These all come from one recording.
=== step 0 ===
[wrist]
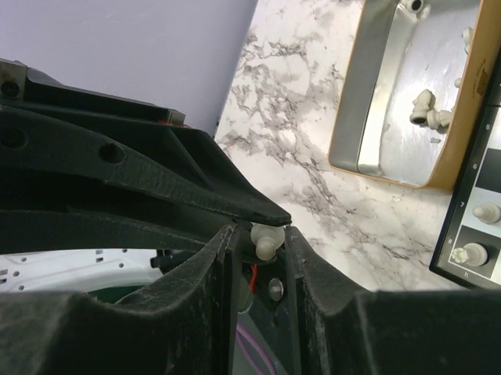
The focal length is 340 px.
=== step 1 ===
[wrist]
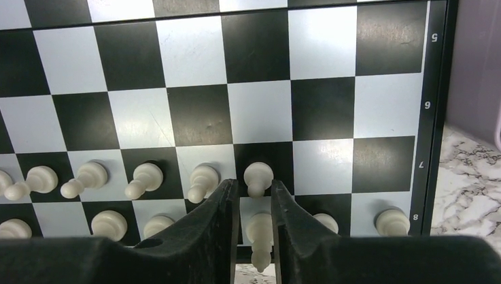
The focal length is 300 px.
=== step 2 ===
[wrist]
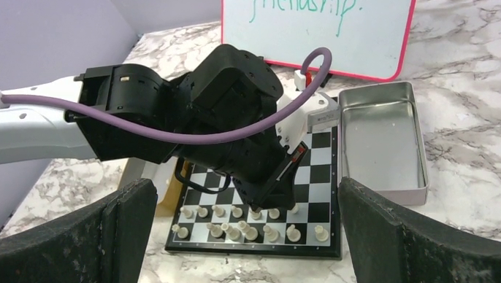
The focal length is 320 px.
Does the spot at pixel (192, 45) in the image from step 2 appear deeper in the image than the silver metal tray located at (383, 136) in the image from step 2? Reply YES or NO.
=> YES.
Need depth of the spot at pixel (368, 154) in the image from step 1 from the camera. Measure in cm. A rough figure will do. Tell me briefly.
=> Close to 15 cm.
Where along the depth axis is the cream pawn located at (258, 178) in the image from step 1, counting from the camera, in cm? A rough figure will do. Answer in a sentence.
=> I'd say 15 cm.
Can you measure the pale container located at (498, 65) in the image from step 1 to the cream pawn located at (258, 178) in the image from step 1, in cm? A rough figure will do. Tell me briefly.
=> Best guess: 11 cm.
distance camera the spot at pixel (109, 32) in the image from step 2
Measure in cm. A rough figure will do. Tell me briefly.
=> About 100 cm.
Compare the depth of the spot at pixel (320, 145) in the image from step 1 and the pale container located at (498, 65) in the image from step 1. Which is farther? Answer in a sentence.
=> The more distant is the spot at pixel (320, 145) in the image from step 1.
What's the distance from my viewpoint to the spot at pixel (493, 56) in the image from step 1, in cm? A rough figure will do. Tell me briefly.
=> Looks like 11 cm.
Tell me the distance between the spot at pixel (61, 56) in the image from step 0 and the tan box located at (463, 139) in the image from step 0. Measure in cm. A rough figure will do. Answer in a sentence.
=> It's about 57 cm.
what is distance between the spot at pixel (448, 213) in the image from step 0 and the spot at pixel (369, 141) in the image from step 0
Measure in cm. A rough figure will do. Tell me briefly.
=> Roughly 12 cm in a straight line.
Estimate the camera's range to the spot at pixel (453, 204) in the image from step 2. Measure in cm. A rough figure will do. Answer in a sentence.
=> I'd say 41 cm.
